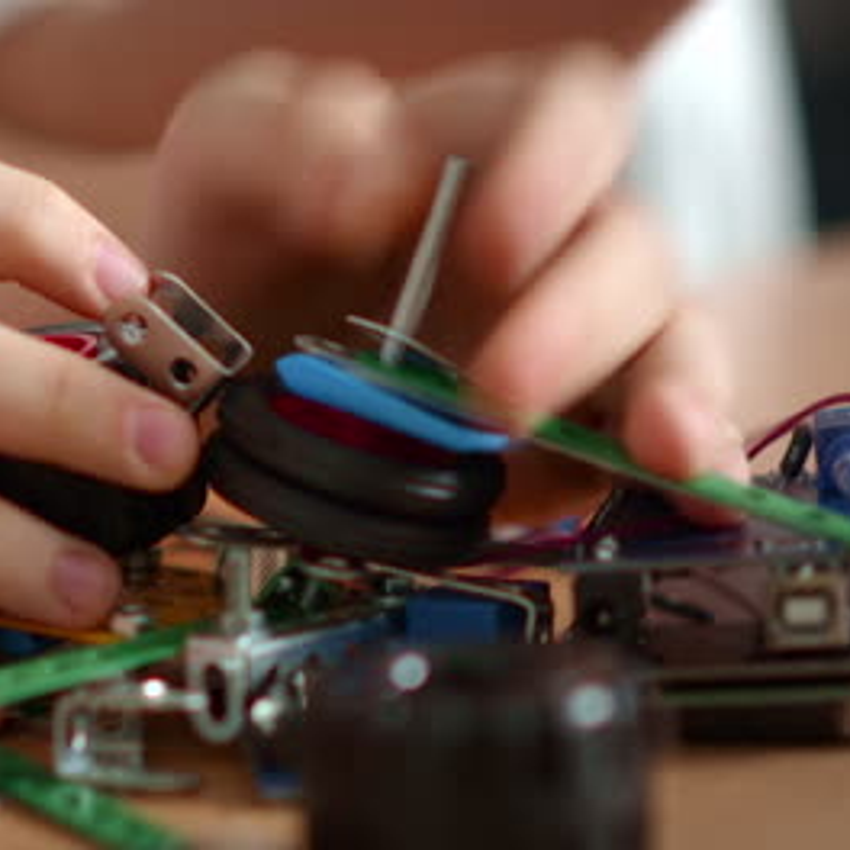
The thin metal shaft at pixel 426,259 has a width of 4 millimeters.
The breadth of the metal clip at pixel 175,342 is about 18 millimeters.
Measured from the camera, the thin metal shaft at pixel 426,259 is 360 millimeters away.
